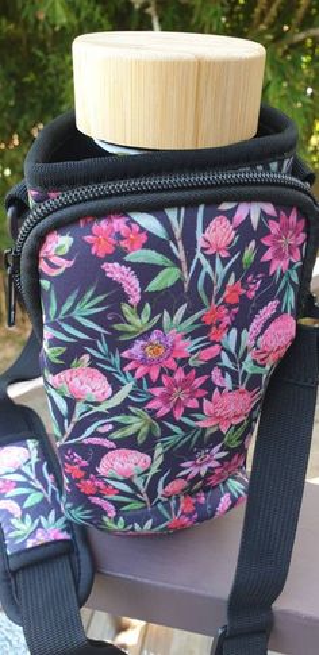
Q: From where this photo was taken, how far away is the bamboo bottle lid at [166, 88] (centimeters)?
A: About 38.2 centimeters from the camera.
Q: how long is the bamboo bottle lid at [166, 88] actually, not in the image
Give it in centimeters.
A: Probably 6.5 centimeters.
